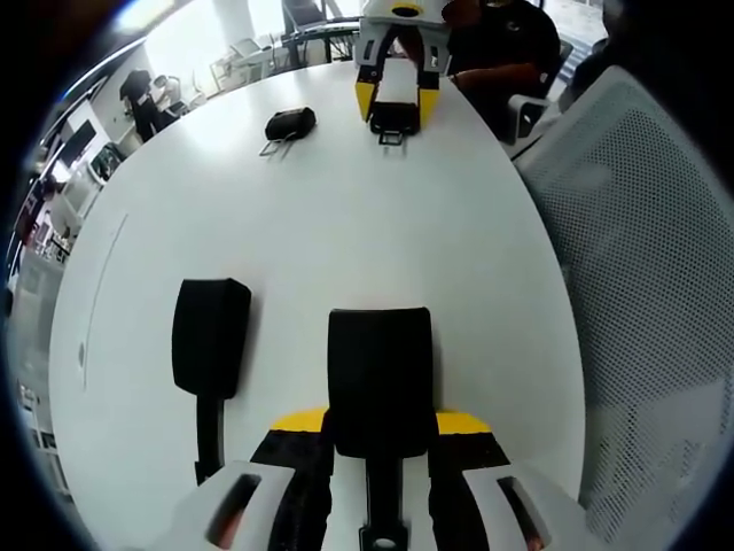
Depth order question: does pixel (445,196) come after pixel (538,448) going away from the camera?
yes
Compute the depth of pixel (365,181) in camera coordinates.
7.1 inches
How far would I have to move to get from pixel (538,448) to pixel (505,173) in a straight line?
8.8 inches
What's the depth to pixel (505,173)?
7.2 inches
How far is pixel (556,282) from me, looking through this camera?
5.6 inches
nearer the camera? pixel (451,99) or pixel (468,386)
pixel (468,386)
What's the length of the vector from pixel (556,282) to pixel (365,181)?
6.6 inches
